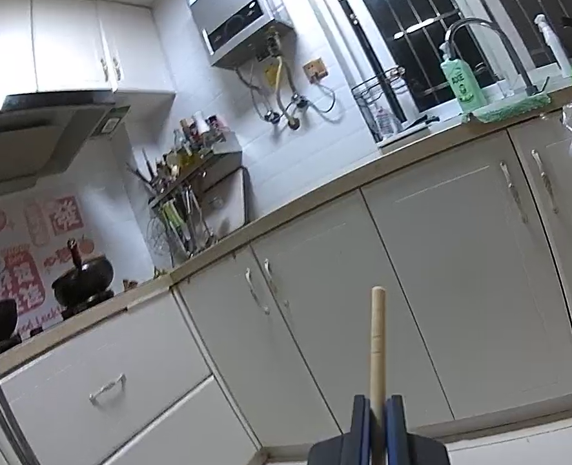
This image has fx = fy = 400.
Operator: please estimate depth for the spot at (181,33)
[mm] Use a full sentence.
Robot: Along the camera's viewing axis, the spot at (181,33) is 1882 mm out.
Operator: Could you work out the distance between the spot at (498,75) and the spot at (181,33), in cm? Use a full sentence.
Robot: In the real scene, the spot at (498,75) and the spot at (181,33) are separated by 154.4 cm, point to point.
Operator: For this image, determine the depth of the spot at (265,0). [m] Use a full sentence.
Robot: Seen from the camera, the spot at (265,0) lies at a depth of 1.434 m.
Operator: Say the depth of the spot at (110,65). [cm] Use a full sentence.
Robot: In this image, the depth of the spot at (110,65) is roughly 163.3 cm.
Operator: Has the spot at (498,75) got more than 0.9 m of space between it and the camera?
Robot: yep
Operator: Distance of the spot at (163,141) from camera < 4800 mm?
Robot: yep
